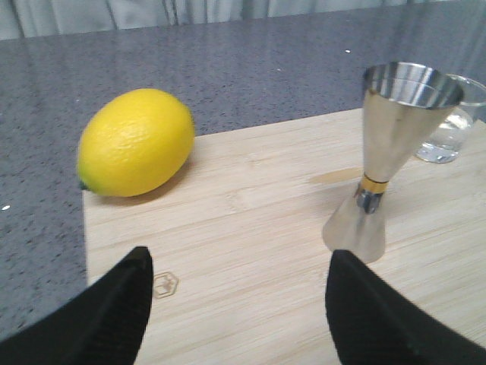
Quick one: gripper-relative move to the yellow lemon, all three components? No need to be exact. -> 3 inches left, 0 inches up and 5 inches forward in the gripper frame.
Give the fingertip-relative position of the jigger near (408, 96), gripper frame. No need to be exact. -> It needs 3 inches right, 1 inch up and 4 inches forward.
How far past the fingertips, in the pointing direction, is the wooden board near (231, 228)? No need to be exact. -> Roughly 5 inches.
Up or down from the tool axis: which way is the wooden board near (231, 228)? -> For pointing at the wooden board near (231, 228), the required vertical shift in the gripper's frame is down.
